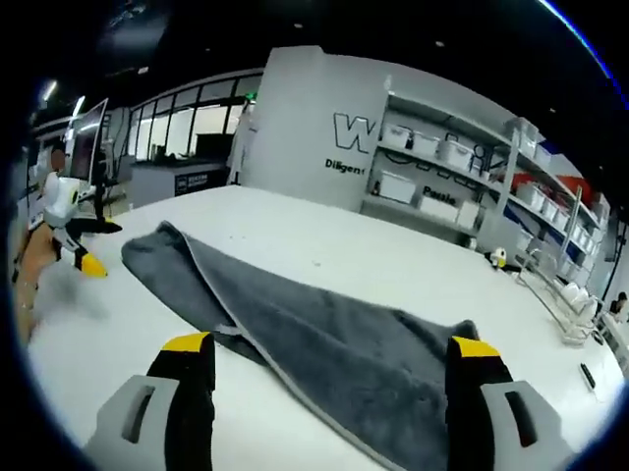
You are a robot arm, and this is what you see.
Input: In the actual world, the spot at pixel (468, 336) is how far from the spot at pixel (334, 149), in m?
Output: 2.580 metres
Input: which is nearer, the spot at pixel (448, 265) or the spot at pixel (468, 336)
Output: the spot at pixel (468, 336)
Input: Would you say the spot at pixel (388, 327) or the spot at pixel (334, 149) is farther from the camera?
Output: the spot at pixel (334, 149)
